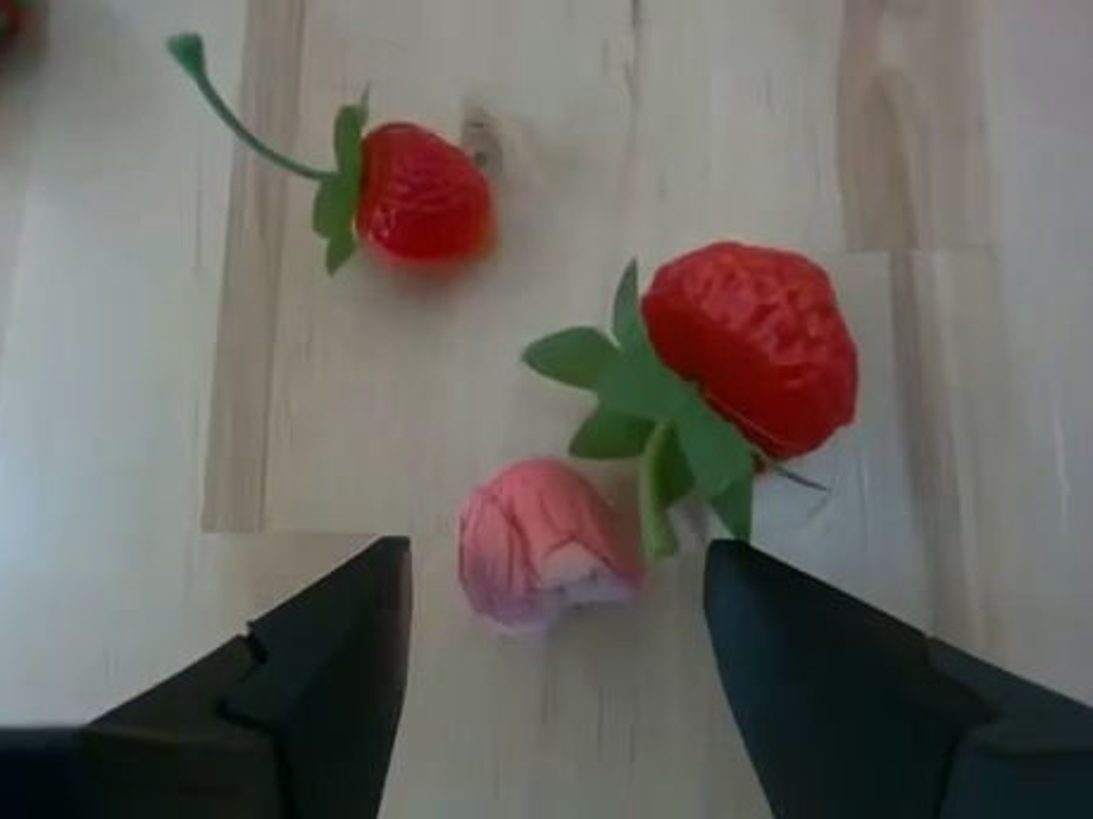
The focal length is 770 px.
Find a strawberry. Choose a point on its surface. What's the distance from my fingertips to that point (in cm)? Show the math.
Where the fingertips would meet: at (561, 571), depth ≈ 11.0 cm
Strawberry: at (734, 353), depth ≈ 9.9 cm
Forward = object depth − fingertip depth = 9.9 − 11.0 = -1.1 cm
Right of the fingertips ≈ 2.1 cm
Down from the fingertips ≈ -3.0 cm
Total distance = √(forward² + right² + down²) = √((-1.1)² + 2.1² + (-3.0)²) = 3.8 cm
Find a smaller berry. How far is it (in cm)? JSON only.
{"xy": [415, 196], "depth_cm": 12.2}
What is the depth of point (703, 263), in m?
0.103
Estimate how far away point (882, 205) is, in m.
0.126
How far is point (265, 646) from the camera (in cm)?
7.2
